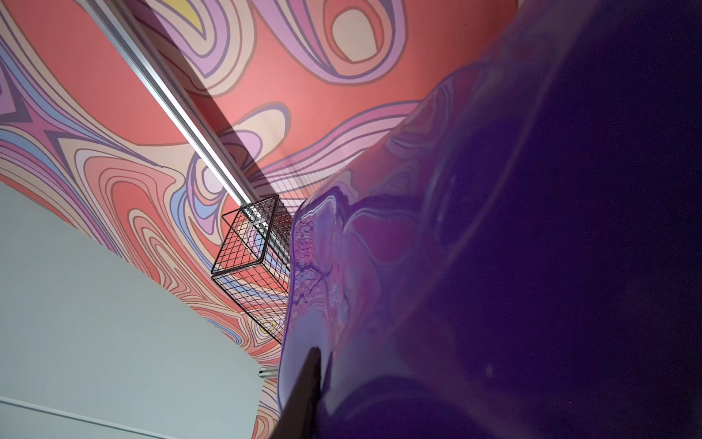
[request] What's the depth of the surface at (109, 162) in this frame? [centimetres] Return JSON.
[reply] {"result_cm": 47.5}
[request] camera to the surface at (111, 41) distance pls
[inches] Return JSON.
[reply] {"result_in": 12.3}
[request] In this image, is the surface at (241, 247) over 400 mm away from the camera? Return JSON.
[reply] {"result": true}
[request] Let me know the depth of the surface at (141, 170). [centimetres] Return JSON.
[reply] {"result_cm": 48.4}
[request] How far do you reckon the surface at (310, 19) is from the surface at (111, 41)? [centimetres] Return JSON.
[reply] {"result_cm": 25.4}
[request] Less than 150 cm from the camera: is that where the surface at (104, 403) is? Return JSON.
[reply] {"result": true}
